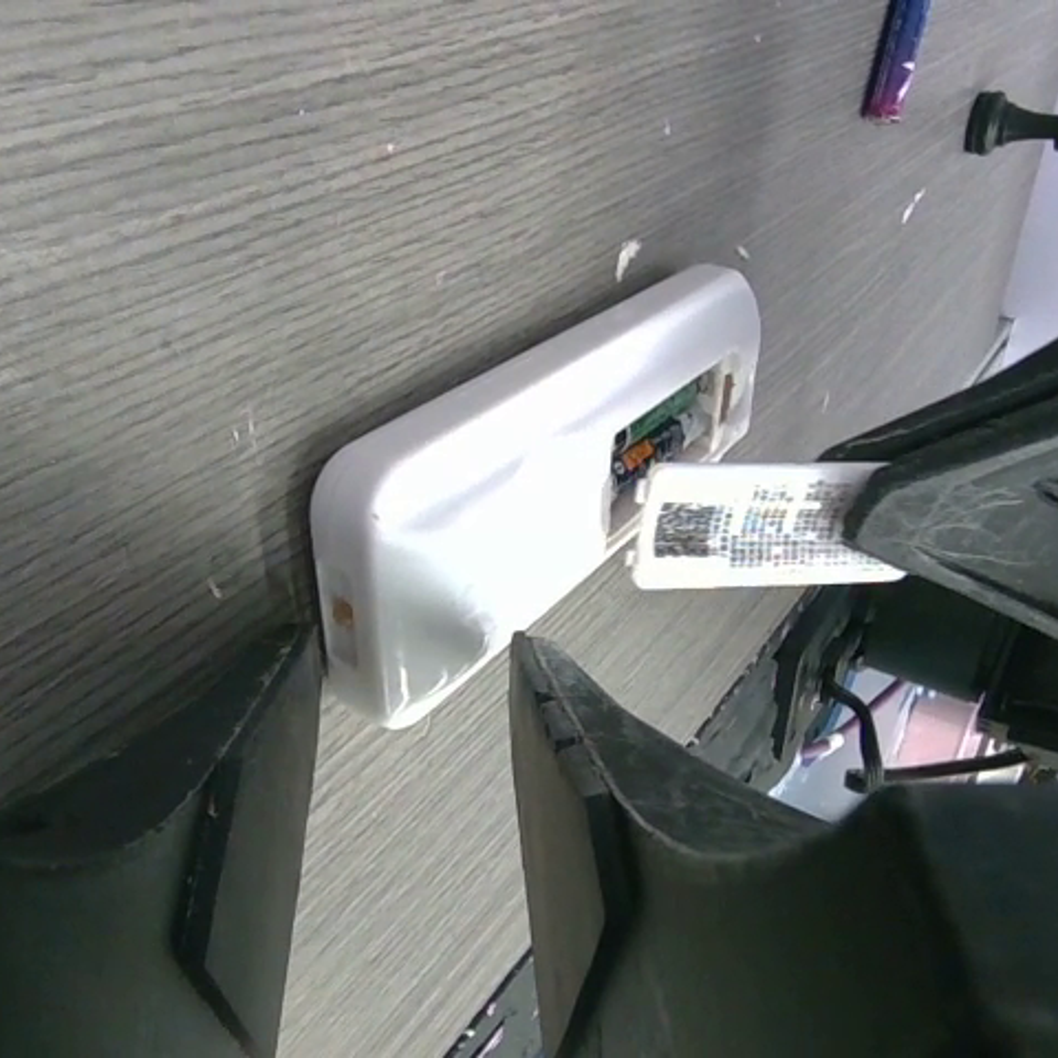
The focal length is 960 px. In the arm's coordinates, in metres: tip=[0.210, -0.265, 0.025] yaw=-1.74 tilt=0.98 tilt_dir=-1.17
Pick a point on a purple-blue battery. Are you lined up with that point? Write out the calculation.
Purple-blue battery: pixel (895, 60)
Going straight down, the gripper lands at: (405, 648)
Gap right in the image ~ 0.230 m
Gap up in the image ~ 0.095 m
Image right, in the arm's axes = (cos(yaw), sin(yaw)) = (cos(-1.74), sin(-1.74)) = (-0.168, -0.986)
Image up, in the arm's axes = (-sin(yaw), cos(yaw)) = (0.986, -0.168)
Move = gap right * image right + gap up * image up = 0.230 * (-0.168, -0.986) + 0.095 * (0.986, -0.168) = (0.055, -0.243) m
New position = tip + move = (0.210, -0.265) + (0.055, -0.243) = (0.265, -0.508) m
Distance to move = sqrt(0.055**2 + (-0.243)**2) = 0.249 m
Lined up (within 0.02 m)? 0.249 >= 0.02, so no
